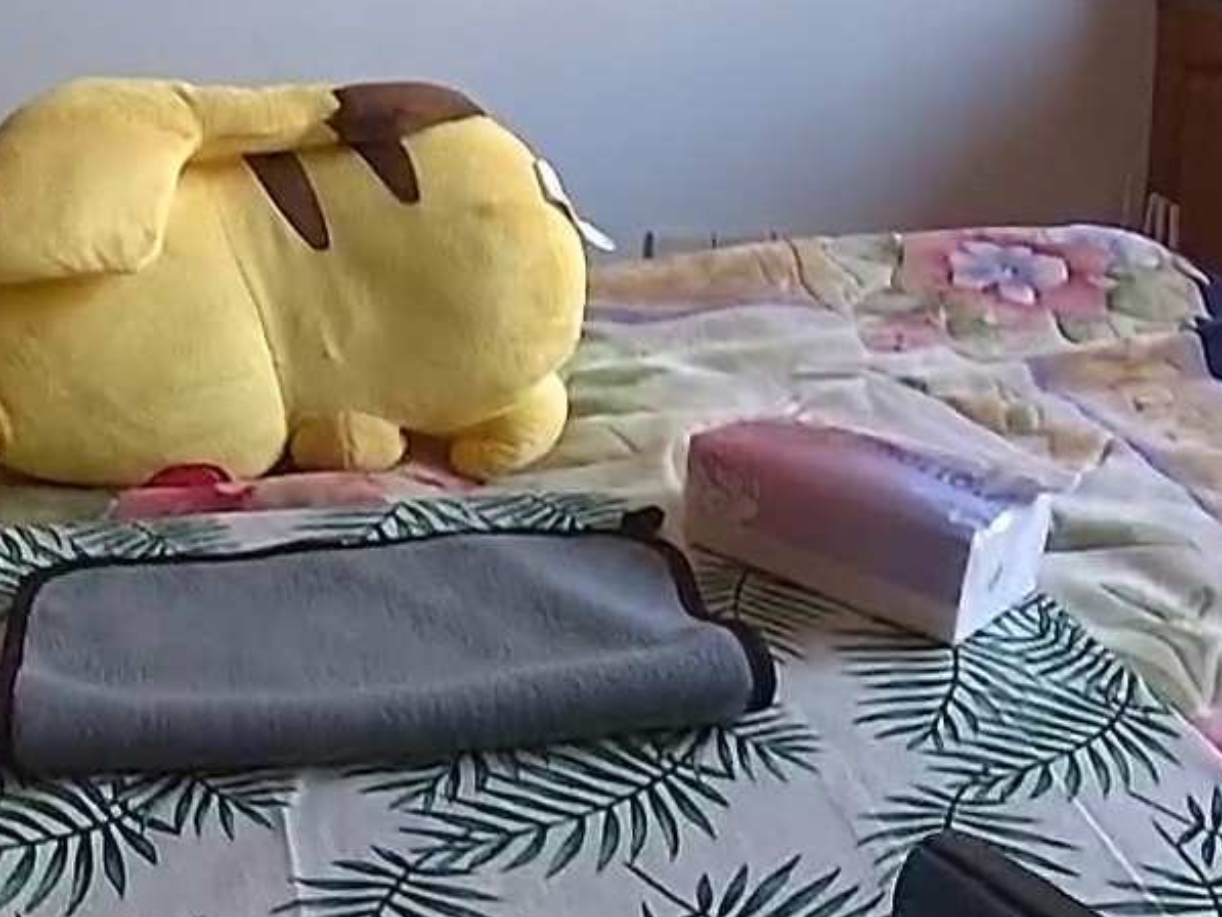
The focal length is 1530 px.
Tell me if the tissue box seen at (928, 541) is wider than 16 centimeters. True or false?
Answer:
False.
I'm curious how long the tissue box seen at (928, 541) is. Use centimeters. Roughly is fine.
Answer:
close to 17 centimeters
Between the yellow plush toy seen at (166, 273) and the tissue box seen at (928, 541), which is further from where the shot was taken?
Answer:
My answer is the yellow plush toy.
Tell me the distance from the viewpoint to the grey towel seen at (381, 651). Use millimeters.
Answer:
About 616 millimeters.
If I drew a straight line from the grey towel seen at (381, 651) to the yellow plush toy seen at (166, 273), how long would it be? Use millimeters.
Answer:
They're about 300 millimeters apart.
